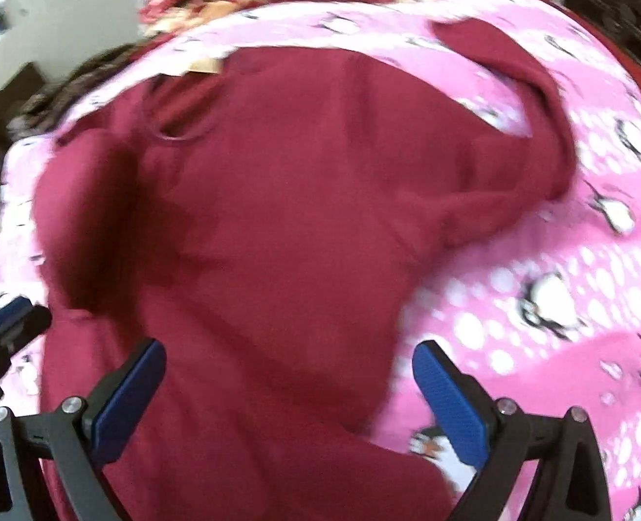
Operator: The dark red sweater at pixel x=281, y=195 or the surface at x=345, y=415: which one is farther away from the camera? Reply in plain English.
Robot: In this photo, of the dark red sweater at pixel x=281, y=195 and the surface at x=345, y=415, the more distant one is the dark red sweater at pixel x=281, y=195.
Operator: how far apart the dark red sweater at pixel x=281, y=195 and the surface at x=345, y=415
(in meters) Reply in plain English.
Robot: The Euclidean distance from the dark red sweater at pixel x=281, y=195 to the surface at x=345, y=415 measures 0.134 m.
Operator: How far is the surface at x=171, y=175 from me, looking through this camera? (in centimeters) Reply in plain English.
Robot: The surface at x=171, y=175 is at a depth of 21.1 cm.
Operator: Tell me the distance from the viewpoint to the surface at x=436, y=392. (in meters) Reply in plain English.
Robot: The z-distance from the camera to the surface at x=436, y=392 is 0.089 m.
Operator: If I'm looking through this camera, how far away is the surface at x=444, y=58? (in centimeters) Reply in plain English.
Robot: Measured from the camera, the surface at x=444, y=58 is 20.4 cm away.
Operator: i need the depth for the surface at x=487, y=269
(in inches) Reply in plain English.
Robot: The estimated depth of the surface at x=487, y=269 from the camera is 6.3 in.
